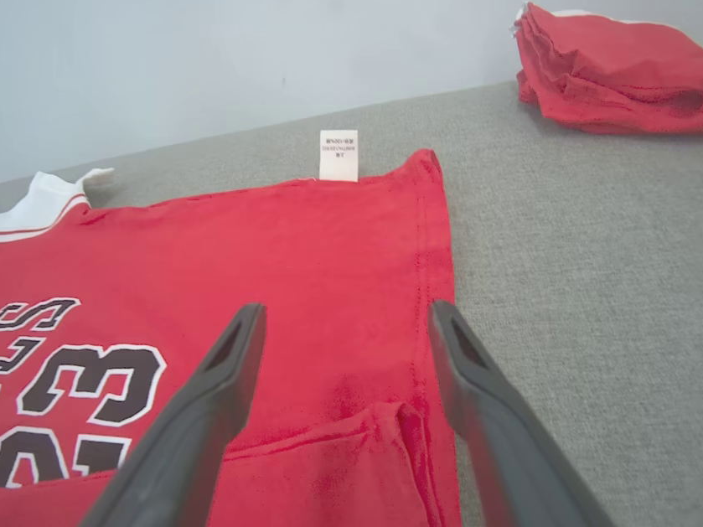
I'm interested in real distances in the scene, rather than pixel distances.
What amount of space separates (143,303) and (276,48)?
43.6 centimetres

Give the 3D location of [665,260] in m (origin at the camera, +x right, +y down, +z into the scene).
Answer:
(0.153, -0.002, 0.193)

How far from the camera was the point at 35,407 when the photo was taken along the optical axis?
0.208m

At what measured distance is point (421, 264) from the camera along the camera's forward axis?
217mm

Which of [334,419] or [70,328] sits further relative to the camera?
[70,328]

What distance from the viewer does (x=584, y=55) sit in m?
0.266

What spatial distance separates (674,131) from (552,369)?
19.6 centimetres

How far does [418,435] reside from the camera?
0.487 ft

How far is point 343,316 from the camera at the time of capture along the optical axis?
20.8 centimetres

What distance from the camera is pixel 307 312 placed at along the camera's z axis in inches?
8.44

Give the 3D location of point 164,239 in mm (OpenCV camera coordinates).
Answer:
(-127, -16, 286)

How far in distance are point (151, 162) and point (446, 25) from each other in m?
0.384

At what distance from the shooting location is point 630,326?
0.567 feet

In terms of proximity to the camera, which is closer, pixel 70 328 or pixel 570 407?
pixel 570 407

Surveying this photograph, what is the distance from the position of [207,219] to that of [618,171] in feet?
0.877

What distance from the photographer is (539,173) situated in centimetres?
26.3

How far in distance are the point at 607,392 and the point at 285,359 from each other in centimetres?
14.0

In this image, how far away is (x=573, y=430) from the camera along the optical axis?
0.488ft

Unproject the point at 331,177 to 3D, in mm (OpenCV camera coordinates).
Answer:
(-13, -58, 284)

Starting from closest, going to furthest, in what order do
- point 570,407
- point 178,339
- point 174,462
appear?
point 174,462 → point 570,407 → point 178,339

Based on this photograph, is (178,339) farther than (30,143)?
No

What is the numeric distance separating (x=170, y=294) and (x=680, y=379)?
25.5 centimetres

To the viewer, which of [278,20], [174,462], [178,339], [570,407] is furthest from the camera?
[278,20]
